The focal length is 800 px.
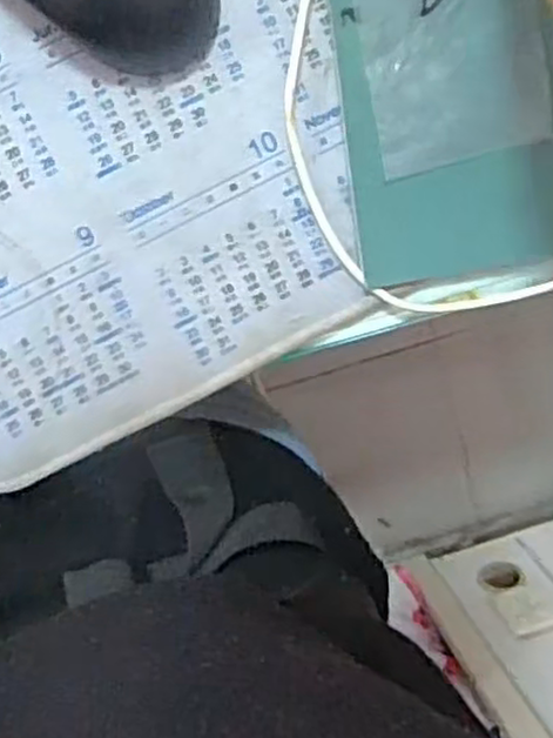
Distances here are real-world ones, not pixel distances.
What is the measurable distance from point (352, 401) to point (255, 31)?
3.916 feet

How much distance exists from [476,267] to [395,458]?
1.155 meters

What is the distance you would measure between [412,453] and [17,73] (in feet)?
4.109

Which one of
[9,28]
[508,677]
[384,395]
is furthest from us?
[384,395]

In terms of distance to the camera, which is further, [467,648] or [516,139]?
[467,648]

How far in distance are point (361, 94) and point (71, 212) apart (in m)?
0.122

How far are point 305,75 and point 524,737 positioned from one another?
109.3 cm

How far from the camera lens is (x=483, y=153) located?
1.044 feet

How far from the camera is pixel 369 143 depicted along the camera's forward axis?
1.007 feet

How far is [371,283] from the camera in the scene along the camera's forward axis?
0.331 meters

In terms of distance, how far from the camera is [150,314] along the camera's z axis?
0.318m

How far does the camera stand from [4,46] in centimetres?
27.0

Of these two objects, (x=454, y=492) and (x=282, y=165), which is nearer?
(x=282, y=165)

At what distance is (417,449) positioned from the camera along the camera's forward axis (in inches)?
57.38

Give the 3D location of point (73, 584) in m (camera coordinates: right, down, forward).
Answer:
(-0.082, 0.083, 0.333)

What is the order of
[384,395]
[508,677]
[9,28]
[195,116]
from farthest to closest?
[384,395]
[508,677]
[195,116]
[9,28]

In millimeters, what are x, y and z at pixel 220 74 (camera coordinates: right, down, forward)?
(-21, -112, 291)

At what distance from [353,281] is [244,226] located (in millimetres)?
50

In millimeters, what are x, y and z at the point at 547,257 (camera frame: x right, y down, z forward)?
(111, -48, 344)

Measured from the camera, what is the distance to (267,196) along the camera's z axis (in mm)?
312

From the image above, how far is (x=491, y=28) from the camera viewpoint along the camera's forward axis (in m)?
0.304

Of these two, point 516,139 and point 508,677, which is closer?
point 516,139

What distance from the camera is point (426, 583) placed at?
1408mm
